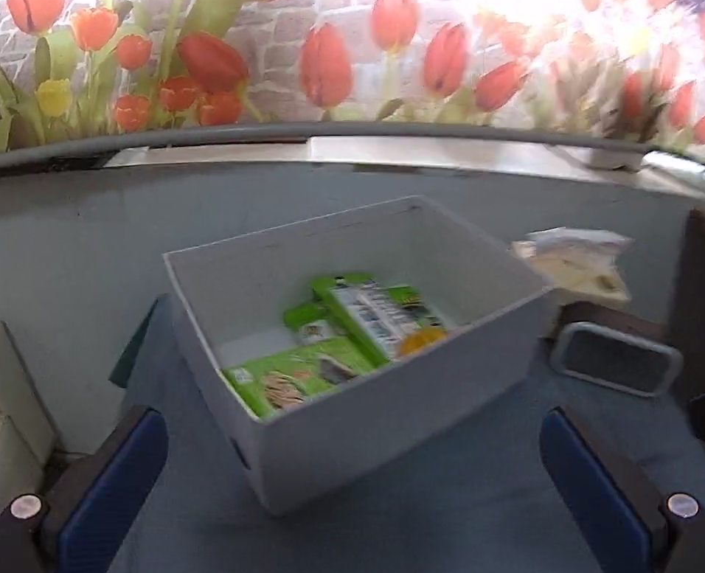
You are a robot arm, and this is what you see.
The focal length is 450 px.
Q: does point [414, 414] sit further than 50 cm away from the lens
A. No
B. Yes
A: A.
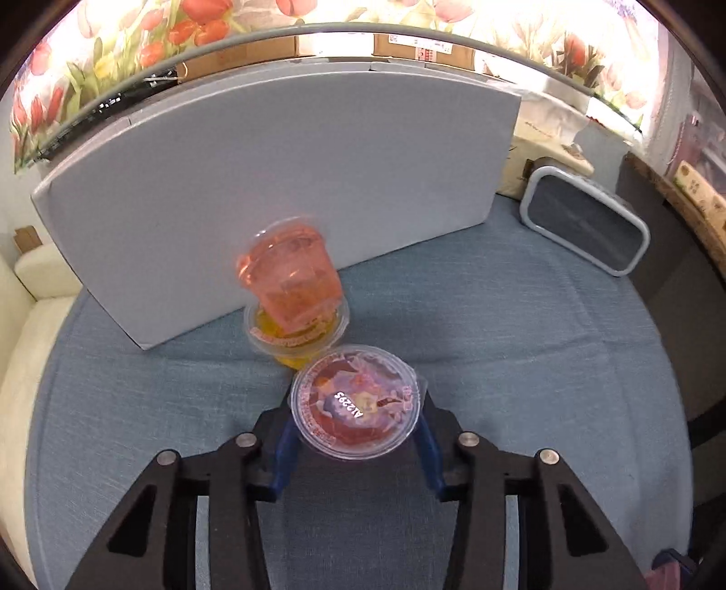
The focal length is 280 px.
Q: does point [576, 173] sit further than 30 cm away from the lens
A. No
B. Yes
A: A.
